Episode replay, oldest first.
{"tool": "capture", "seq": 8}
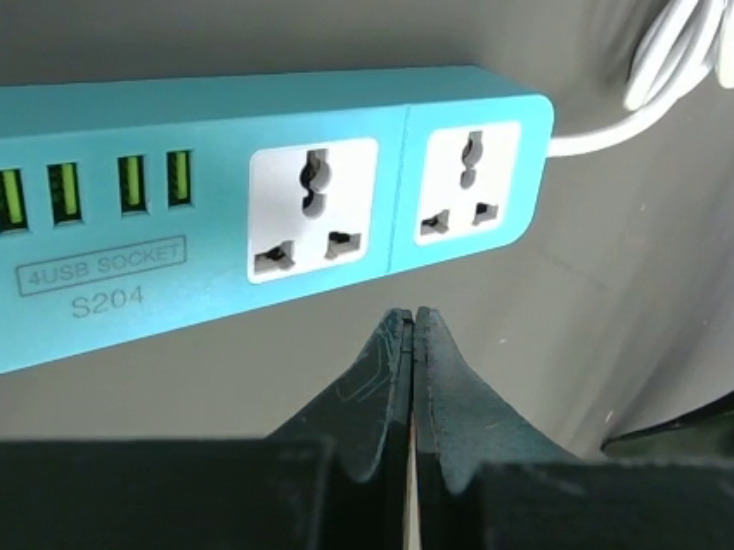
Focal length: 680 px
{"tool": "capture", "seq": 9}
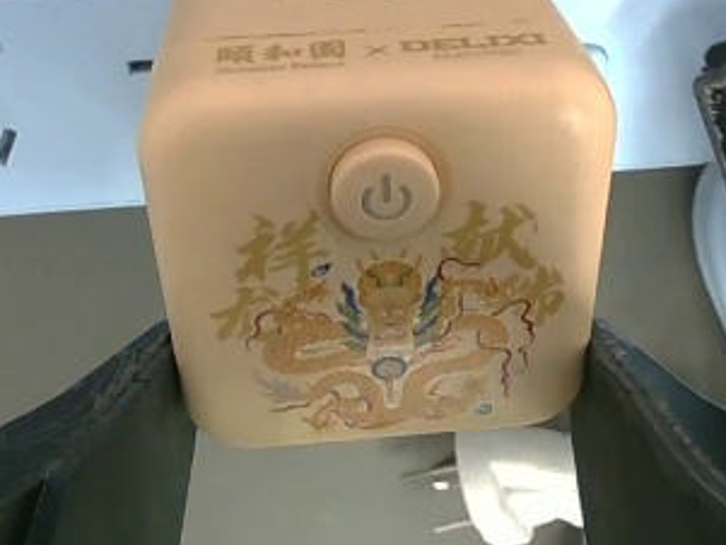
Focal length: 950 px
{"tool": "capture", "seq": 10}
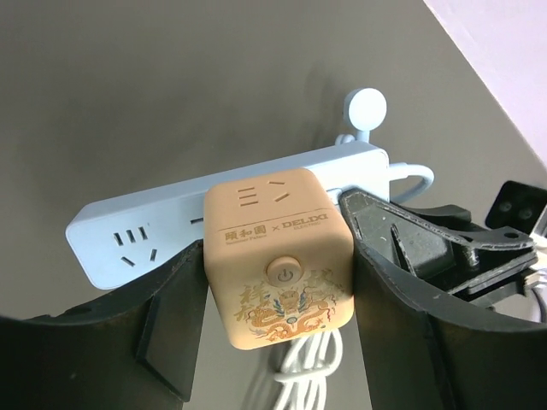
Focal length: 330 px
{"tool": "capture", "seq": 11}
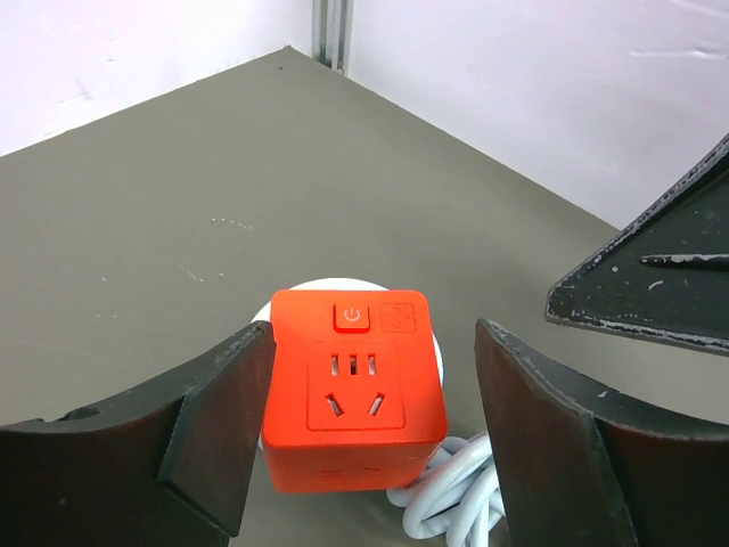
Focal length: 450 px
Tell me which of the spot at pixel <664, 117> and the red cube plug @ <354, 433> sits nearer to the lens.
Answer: the red cube plug @ <354, 433>
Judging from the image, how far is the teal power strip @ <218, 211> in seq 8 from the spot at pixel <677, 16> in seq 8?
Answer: 0.190 meters
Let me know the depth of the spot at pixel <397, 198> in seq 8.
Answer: 0.179 meters
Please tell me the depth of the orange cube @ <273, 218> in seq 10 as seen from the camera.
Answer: 0.131 meters
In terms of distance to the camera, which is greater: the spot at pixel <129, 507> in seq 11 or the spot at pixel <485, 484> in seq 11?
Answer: the spot at pixel <485, 484> in seq 11
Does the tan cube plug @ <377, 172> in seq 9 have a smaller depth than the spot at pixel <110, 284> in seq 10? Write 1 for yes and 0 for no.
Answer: 1
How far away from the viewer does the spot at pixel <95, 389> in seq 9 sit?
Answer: 0.114 meters
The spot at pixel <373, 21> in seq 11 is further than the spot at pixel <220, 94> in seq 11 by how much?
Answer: 0.059 meters
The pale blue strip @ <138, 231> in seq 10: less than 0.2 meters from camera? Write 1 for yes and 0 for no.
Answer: 1
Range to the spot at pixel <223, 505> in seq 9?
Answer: 0.254 meters
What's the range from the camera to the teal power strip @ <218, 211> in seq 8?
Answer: 0.152 meters
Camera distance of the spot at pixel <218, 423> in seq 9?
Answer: 0.129 meters
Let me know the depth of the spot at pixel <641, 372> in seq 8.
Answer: 0.396 meters
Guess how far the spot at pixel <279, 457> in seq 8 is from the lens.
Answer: 0.035 meters
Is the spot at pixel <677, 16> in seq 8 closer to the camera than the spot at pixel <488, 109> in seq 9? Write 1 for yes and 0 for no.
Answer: 0
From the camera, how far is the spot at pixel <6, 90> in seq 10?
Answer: 0.190 meters
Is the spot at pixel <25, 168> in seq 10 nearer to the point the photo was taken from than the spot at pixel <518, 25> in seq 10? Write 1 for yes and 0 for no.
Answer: 1
